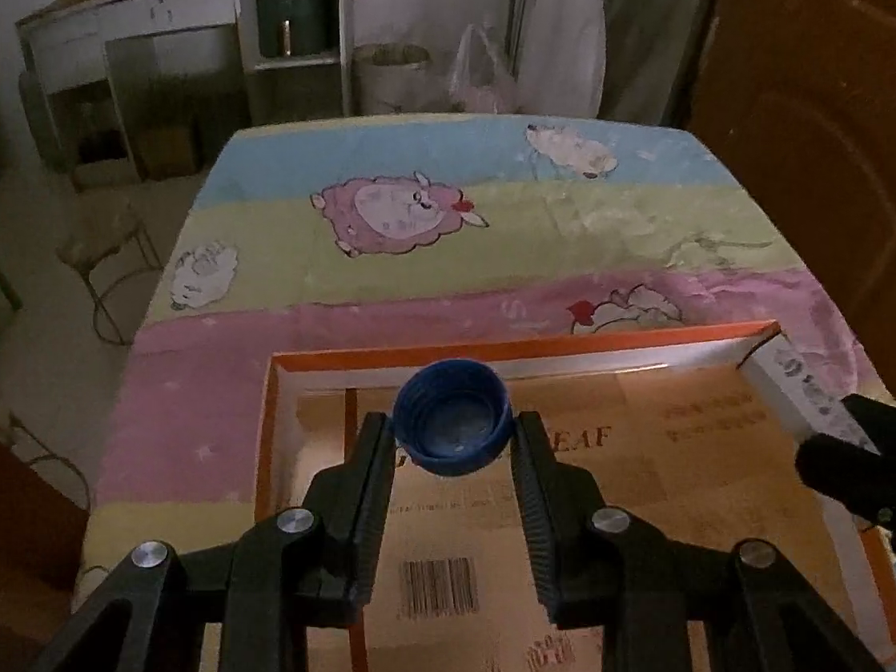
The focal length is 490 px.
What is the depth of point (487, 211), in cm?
37.8
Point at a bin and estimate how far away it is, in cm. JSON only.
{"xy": [388, 76], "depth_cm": 154.6}
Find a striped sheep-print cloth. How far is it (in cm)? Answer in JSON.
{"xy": [460, 220], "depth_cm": 36.8}
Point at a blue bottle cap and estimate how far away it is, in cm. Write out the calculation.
Location: (453, 416)
Edges: (432, 364), (472, 472)
Apparent size = √((472 − 432)² + (472 − 364)²) = 115 px
Physical size ≈ 3.0 cm
Distance from the camera = focal length × physical size / apparent size = 490 × 3.0 / 115 = 12.8 cm
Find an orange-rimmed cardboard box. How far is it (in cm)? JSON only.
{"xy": [517, 347], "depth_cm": 24.8}
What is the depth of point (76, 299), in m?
1.12
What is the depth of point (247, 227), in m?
0.35
